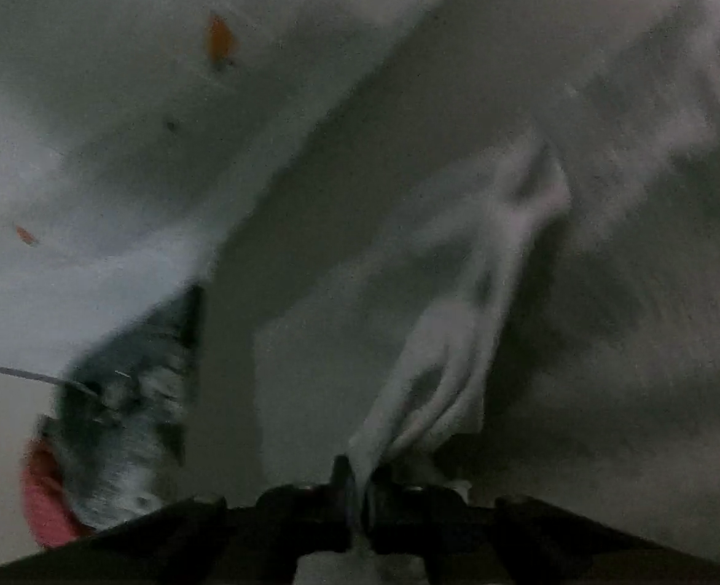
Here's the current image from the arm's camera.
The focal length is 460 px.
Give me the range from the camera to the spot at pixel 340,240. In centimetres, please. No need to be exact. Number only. 33
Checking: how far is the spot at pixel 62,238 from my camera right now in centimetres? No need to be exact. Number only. 56
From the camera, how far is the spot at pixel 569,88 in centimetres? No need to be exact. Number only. 19
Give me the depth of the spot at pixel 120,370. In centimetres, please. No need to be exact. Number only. 59
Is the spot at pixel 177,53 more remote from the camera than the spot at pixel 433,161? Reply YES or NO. YES
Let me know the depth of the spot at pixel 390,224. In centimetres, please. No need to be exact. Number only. 27
